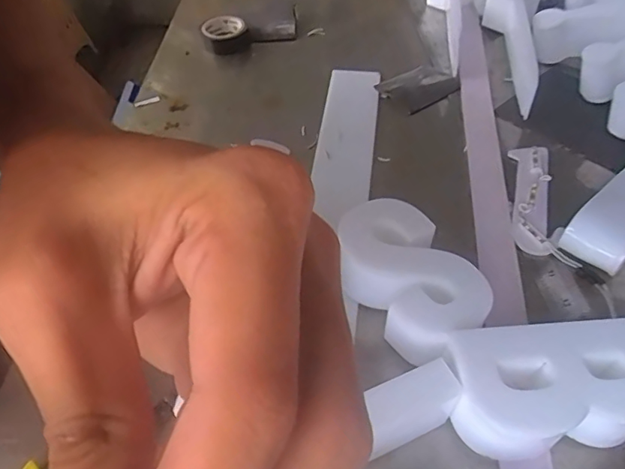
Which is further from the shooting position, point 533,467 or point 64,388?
point 533,467

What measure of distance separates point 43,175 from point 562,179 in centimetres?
49.2

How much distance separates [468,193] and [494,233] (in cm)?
4.7

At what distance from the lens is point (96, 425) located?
95 mm

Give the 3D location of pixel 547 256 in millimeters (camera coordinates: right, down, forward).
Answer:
(174, 16, 376)

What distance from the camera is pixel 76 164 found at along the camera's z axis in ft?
0.378

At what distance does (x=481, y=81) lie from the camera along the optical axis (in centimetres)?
54.1

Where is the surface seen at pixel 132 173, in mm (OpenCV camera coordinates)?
(-37, -13, 108)

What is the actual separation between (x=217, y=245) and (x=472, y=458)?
249 millimetres

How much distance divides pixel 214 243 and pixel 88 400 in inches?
1.47

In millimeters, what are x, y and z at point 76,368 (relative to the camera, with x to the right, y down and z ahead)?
(-44, 25, 97)

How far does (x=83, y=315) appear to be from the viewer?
0.330 feet

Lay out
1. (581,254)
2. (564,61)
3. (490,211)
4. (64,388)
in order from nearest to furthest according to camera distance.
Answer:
(64,388)
(581,254)
(490,211)
(564,61)

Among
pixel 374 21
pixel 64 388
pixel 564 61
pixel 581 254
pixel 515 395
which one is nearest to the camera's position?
pixel 64 388

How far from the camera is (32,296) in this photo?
9.7 centimetres

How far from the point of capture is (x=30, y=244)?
0.101 meters

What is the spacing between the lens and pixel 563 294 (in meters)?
0.353

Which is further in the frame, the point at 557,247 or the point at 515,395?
the point at 557,247

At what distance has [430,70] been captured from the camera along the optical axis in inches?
22.01

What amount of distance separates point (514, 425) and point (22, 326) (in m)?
0.231

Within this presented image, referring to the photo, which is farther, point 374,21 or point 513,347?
point 374,21

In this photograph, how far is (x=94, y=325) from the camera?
4.00 inches

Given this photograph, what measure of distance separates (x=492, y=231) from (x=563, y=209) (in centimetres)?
15.3
